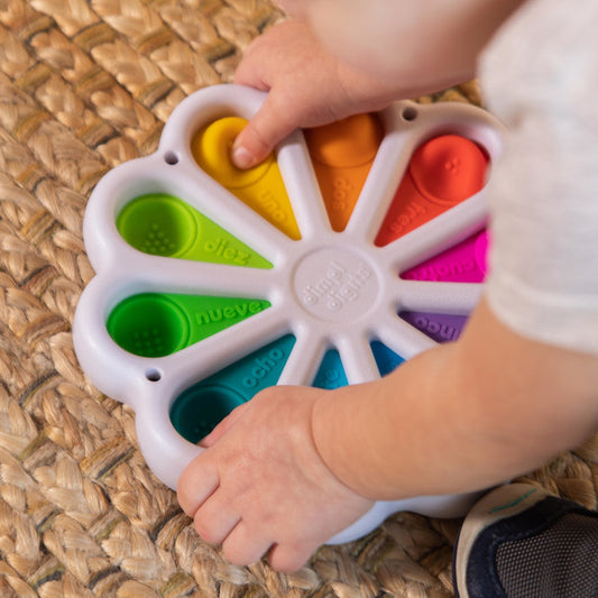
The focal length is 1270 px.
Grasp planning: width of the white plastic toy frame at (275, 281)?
206 millimeters
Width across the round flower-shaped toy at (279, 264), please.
207 millimeters
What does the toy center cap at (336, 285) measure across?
38 millimeters
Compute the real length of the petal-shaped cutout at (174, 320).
71 millimeters
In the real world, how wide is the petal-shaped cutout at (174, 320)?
25 millimeters
